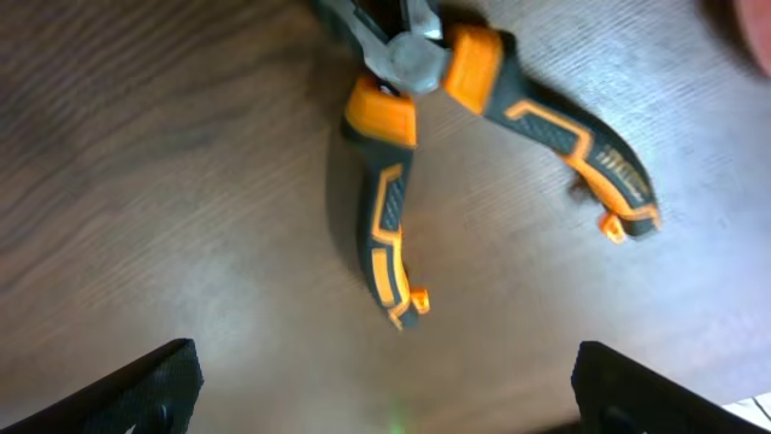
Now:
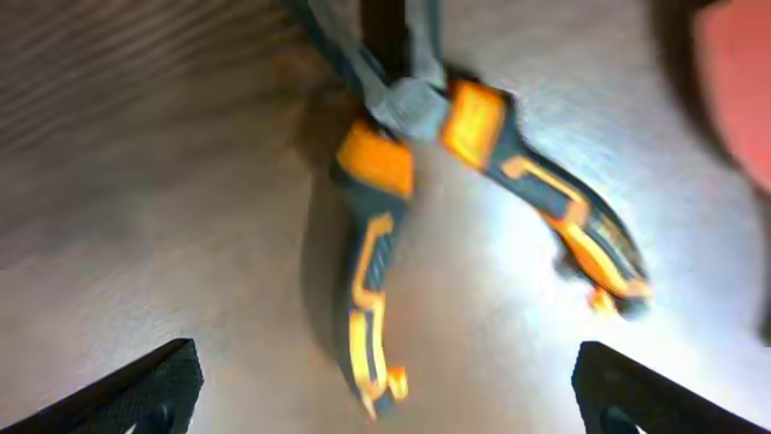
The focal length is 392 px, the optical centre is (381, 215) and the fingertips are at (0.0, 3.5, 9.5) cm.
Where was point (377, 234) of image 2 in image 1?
[388, 182]
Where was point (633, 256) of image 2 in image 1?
[641, 184]
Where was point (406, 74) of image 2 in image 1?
[403, 28]
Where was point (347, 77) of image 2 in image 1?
[346, 39]
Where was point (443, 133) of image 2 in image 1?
[444, 82]
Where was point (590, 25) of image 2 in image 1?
out of view
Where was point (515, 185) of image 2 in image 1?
[517, 125]
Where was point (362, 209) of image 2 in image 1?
[371, 161]
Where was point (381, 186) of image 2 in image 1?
[387, 139]
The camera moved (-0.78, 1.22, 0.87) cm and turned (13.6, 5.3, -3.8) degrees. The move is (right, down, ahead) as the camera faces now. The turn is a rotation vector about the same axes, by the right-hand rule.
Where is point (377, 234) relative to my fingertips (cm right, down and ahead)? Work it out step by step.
Match in image 1: (388, 182)
Lens distortion: small
With the camera's turn undone = (388, 182) rotated by (-13.6, -5.3, 3.8) degrees = (351, 275)
Shift in y = 275 - 234 = 41 px
Pixels from centre = 275 - 215 = 60 px
Depth = (focal length · move down - pixels from centre · move ahead) / shift = (392 · 1.22 - 60 · 0.87) / 41 = (478.24 - 52.2) / 41 = 426.04 / 41 = 10.4 cm
Right of the camera = (x - centre x) · depth / focal length = (377 - 381) · 10.4 / 392 = -0.1 cm
Down from the camera = (y - centre y) · depth / focal length = (234 - 215) · 10.4 / 392 = 0.5 cm
Offset = (right, down, depth) - fingertips = (-0.1, 0.5, 10.4) - (0.0, 3.5, 9.5) = (-0.1, -3.0, 0.9) cm
Would the fingertips close on that exact spot? no
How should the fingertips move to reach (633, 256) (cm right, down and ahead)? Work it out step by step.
Match in image 1: (641, 184)
Lens distortion: small
With the camera's turn undone = (641, 184) rotated by (-13.6, -5.3, 3.8) degrees = (593, 292)
Shift in x = 593 - 633 = -40 px
Pixels from centre = 593 - 381 = 212 px
Depth = (focal length · move right - pixels from centre · move ahead) / shift = (392 · (-0.78) - 212 · 0.87) / (-40) = (-305.76 - 184.44) / (-40) = -490.2 / (-40) = 12.3 cm
Right of the camera = (x - centre x) · depth / focal length = (633 - 381) · 12.3 / 392 = 7.9 cm
Down from the camera = (y - centre y) · depth / focal length = (256 - 215) · 12.3 / 392 = 1.3 cm
Offset = (right, down, depth) - fingertips = (7.9, 1.3, 12.3) - (0.0, 3.5, 9.5) = (7.9, -2.2, 2.8) cm
Would the fingertips close on that exact spot? no
